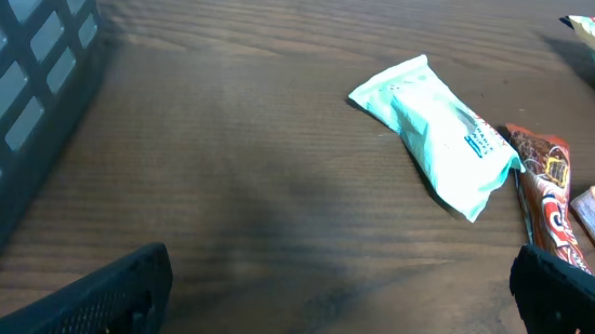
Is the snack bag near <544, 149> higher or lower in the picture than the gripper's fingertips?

higher

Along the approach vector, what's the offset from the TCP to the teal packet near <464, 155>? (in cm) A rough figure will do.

13cm

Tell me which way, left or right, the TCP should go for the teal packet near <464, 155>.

right

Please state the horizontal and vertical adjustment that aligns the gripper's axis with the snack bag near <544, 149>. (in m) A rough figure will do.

right by 0.15m; down by 0.05m

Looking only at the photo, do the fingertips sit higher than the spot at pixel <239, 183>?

no

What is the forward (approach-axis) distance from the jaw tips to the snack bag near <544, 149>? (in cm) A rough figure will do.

15cm

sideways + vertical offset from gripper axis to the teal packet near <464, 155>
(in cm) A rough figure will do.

right by 8cm; down by 4cm

